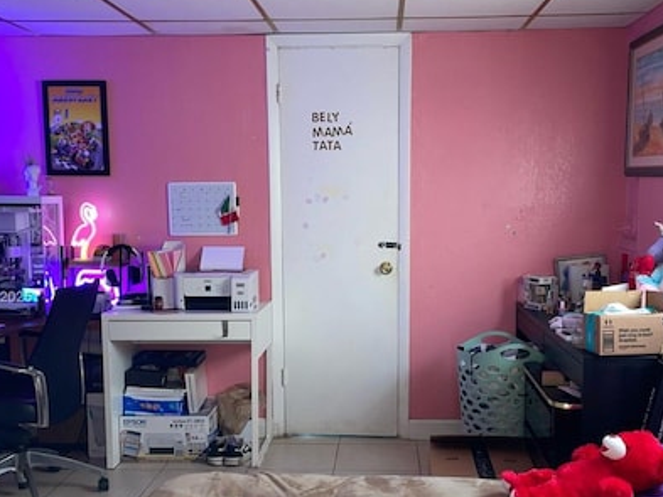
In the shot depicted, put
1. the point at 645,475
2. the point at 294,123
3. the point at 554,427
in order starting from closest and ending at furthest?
the point at 645,475 → the point at 554,427 → the point at 294,123

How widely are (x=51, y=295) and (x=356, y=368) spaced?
1748 millimetres

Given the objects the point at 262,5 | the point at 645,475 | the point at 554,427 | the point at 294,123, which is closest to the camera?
the point at 645,475

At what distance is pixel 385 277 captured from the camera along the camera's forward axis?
171 inches

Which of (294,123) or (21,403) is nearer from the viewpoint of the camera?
(21,403)

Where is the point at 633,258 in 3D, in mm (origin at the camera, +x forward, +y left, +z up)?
(3948, -1587, -54)

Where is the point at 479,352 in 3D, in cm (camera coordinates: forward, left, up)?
(383, -76, -53)

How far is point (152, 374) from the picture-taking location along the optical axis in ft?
13.3

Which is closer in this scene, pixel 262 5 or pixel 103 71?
pixel 262 5

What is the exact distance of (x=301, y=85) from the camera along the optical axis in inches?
170

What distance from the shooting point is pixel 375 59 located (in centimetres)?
428

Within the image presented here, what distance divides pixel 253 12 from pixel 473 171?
4.74ft

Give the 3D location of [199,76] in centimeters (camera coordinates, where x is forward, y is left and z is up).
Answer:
(433, 73, 95)

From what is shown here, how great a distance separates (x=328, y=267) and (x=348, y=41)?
1.26 metres

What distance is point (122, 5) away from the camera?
3.66m

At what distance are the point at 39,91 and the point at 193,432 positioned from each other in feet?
6.86

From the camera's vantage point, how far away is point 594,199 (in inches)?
166

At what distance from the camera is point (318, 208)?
14.3 ft

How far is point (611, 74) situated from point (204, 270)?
8.09 ft

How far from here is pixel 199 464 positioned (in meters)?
4.00

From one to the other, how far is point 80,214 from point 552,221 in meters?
2.67

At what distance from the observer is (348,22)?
13.3ft

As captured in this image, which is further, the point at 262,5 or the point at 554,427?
the point at 262,5
